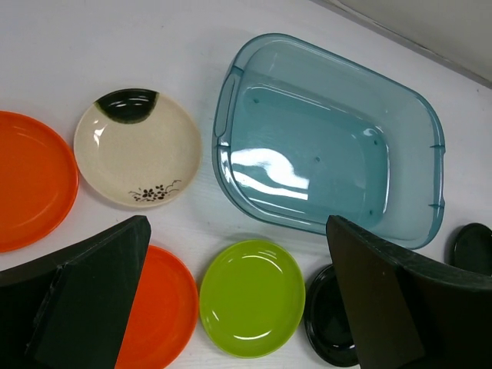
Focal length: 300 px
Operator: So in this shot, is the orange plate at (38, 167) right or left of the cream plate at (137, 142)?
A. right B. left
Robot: B
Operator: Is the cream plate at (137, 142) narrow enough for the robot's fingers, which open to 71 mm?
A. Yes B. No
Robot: B
